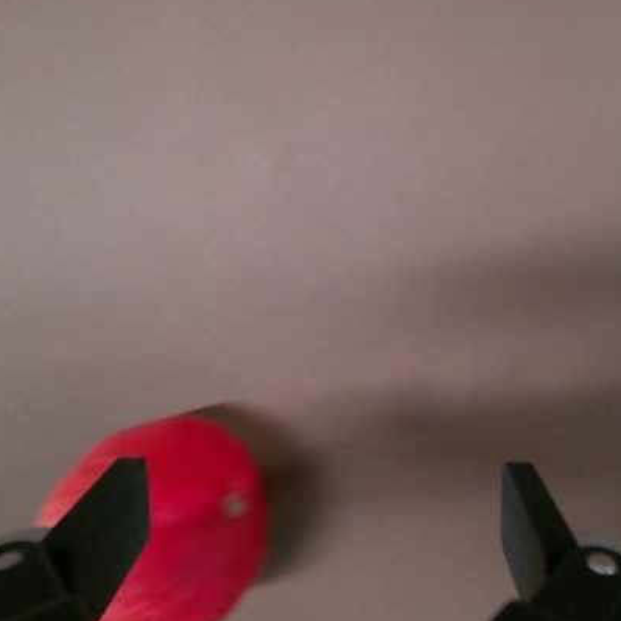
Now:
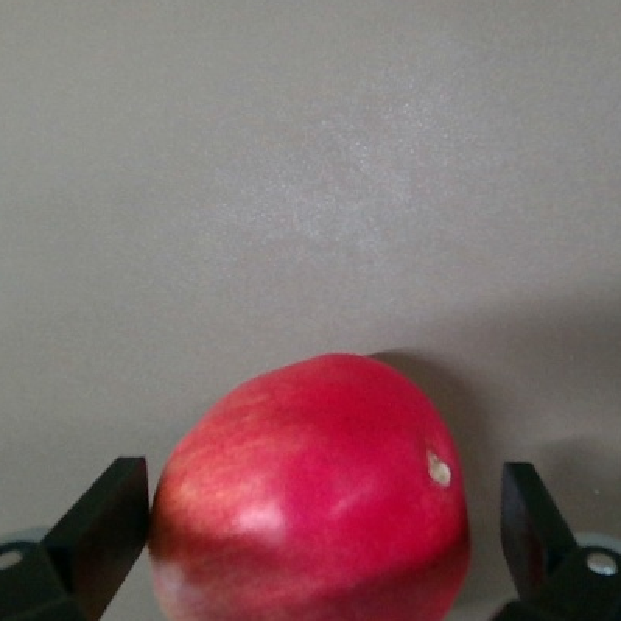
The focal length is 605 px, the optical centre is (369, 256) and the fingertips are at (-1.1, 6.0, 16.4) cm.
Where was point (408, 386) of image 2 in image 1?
[215, 439]
